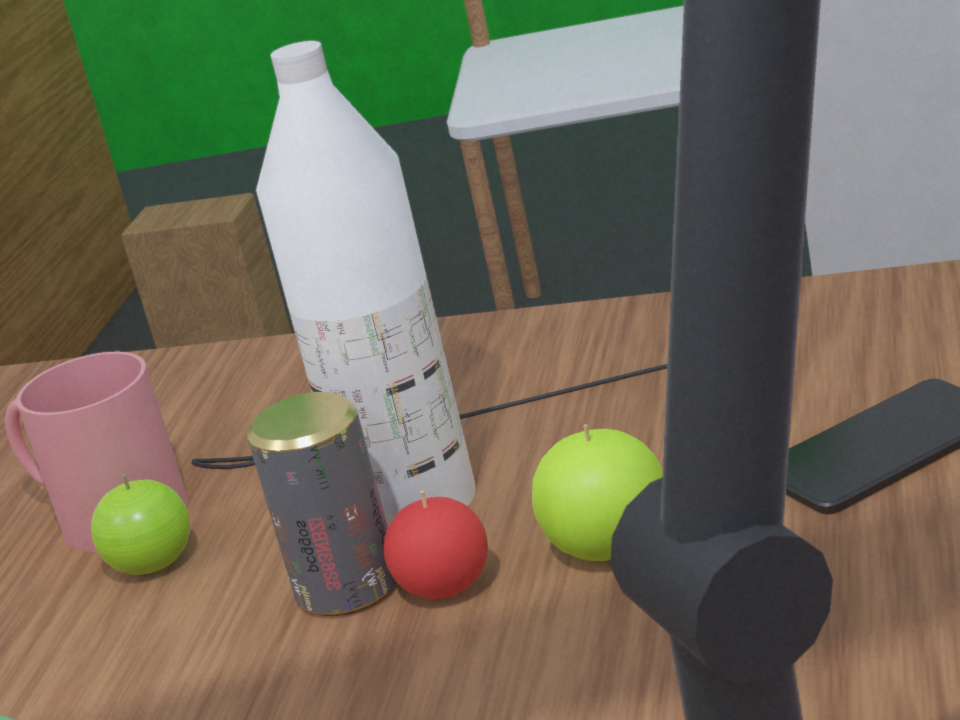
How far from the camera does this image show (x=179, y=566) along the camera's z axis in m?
1.174

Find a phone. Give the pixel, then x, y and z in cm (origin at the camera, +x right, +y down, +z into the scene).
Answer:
(875, 447), at (24.4, 5.4, 111.4)

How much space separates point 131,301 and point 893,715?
110.59 inches

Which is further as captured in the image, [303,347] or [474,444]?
[474,444]

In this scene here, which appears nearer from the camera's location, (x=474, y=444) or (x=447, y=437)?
(x=447, y=437)

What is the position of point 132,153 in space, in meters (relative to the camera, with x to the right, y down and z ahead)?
(-0.830, -0.493, 4.307)

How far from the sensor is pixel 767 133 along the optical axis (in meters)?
0.653

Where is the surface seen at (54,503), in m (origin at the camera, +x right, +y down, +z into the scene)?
(-0.287, 0.097, 1.216)

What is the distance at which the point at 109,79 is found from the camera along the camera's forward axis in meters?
4.228

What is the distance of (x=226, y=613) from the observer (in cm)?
111.0

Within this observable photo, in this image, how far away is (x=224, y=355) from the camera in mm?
1466

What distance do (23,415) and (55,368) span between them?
0.060 m

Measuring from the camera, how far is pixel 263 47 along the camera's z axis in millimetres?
4169

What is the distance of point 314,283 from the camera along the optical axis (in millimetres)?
1078

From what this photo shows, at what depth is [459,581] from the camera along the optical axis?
3.454 feet

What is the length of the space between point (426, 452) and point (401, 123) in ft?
10.341

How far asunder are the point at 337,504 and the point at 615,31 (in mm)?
1968

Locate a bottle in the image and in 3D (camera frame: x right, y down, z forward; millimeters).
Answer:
[359,283], at (-72, -46, 1076)
